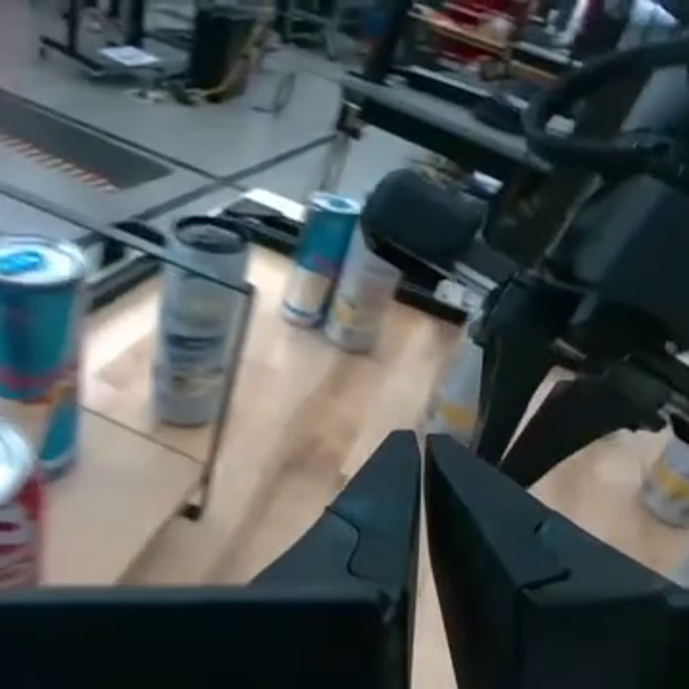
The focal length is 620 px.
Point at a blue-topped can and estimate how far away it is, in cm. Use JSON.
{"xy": [332, 217], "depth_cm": 59.5}
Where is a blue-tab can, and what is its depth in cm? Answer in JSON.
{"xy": [209, 247], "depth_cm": 41.6}
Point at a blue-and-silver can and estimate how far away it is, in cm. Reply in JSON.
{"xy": [29, 268], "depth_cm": 28.9}
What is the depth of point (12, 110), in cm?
315.0
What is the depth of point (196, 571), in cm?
38.5
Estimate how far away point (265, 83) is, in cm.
480.9
